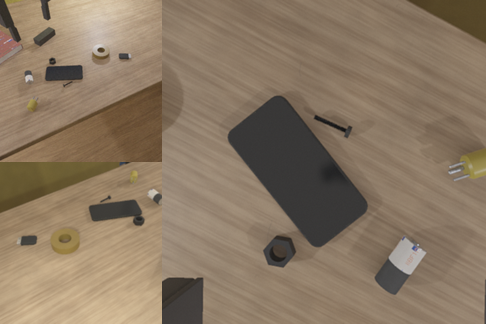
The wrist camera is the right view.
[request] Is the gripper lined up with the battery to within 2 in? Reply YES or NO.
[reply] NO.
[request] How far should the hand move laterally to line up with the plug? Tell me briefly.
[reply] Roughly 4.4 in right for the plug.
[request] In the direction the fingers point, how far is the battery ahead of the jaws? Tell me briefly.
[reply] Roughly 7.9 in ahead of the tips.
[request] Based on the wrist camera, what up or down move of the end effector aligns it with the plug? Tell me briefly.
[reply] I'd say 1.7 in up.
